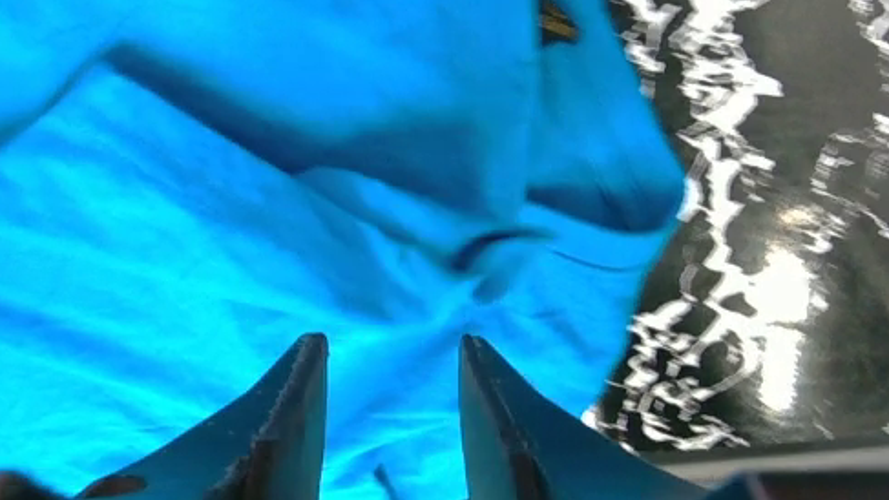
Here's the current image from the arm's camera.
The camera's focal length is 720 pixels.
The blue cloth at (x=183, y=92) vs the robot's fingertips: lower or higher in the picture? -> In the picture, the blue cloth at (x=183, y=92) appears higher than the robot's fingertips.
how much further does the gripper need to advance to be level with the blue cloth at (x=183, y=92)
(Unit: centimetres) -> The blue cloth at (x=183, y=92) is 8.6 cm ahead.
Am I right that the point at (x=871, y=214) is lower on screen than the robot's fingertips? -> No.
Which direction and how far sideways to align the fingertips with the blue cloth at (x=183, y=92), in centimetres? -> 5.9 cm to the left, more or less.
